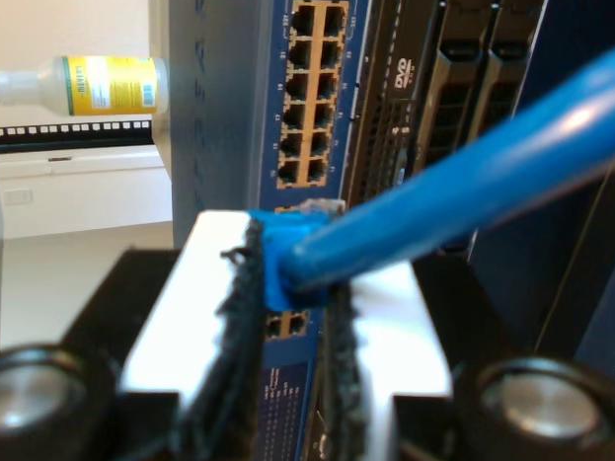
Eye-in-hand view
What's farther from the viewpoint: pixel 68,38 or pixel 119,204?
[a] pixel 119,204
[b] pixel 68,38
[a] pixel 119,204
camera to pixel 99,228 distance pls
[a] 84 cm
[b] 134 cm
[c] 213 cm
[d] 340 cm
[d] 340 cm
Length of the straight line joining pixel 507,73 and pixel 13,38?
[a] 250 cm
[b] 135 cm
[a] 250 cm
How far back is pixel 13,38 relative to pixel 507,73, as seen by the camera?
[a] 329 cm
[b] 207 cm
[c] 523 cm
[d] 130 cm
[b] 207 cm
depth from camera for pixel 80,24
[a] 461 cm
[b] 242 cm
[b] 242 cm
